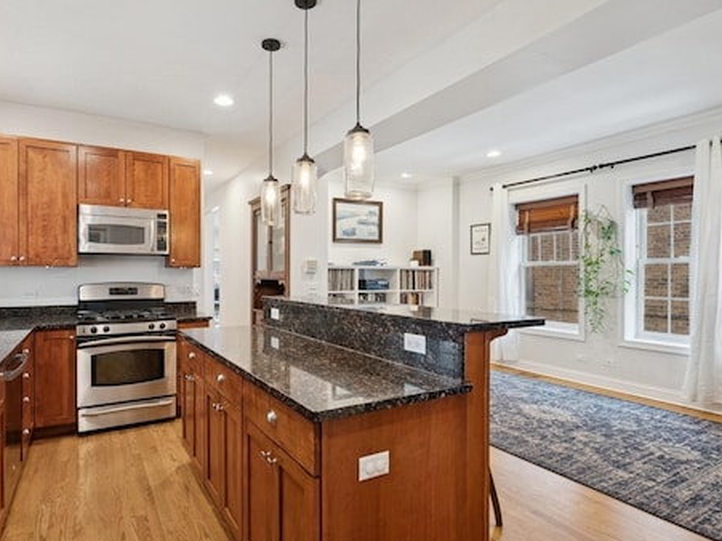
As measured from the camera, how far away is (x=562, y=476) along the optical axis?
9.95 feet

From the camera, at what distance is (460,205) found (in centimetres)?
694

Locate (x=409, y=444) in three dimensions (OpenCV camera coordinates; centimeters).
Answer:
(15, 59, 148)

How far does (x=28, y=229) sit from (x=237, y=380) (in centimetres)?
284

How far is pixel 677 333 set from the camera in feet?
16.4

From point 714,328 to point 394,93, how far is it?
367cm

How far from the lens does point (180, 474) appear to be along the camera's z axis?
270 centimetres

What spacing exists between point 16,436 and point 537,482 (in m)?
3.27

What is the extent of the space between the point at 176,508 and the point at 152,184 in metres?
2.89

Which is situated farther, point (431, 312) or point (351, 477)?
point (431, 312)

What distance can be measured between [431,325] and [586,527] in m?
1.62

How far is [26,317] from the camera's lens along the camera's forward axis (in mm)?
3451

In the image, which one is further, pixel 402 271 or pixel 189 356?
pixel 402 271

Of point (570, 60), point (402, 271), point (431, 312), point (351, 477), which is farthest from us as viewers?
point (402, 271)

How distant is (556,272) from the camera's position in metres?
6.03

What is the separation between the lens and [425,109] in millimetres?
3111

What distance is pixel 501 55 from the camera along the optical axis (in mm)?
2451

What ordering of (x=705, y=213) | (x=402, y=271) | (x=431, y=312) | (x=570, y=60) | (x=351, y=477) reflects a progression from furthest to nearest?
1. (x=402, y=271)
2. (x=705, y=213)
3. (x=570, y=60)
4. (x=431, y=312)
5. (x=351, y=477)

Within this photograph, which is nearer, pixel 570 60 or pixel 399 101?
pixel 570 60

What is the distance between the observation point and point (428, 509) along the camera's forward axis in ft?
5.00

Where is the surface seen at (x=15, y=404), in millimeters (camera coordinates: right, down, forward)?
(-2117, 819, 2364)

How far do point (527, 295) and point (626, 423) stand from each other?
2410 millimetres

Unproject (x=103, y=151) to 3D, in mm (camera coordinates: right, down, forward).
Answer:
(-2370, -1094, 3689)
